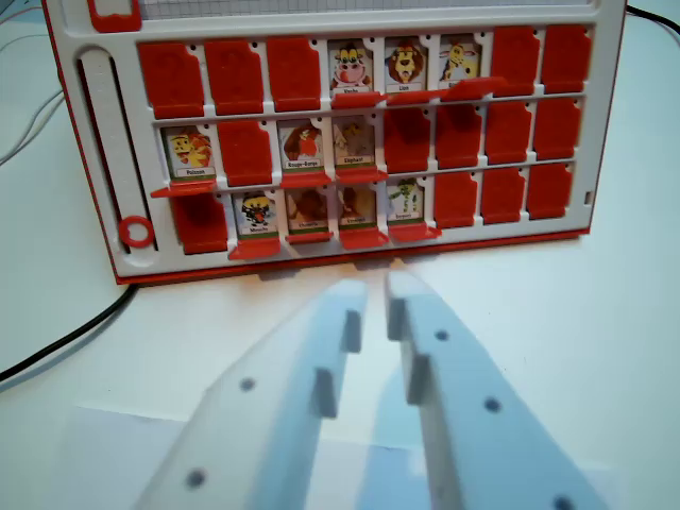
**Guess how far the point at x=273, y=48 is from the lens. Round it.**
About 19 centimetres.

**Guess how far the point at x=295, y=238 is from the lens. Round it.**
About 22 centimetres.

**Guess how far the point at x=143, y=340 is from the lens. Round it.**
About 22 centimetres.

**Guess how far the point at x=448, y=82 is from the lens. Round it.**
About 21 centimetres.

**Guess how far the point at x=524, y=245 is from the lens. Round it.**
About 26 centimetres.

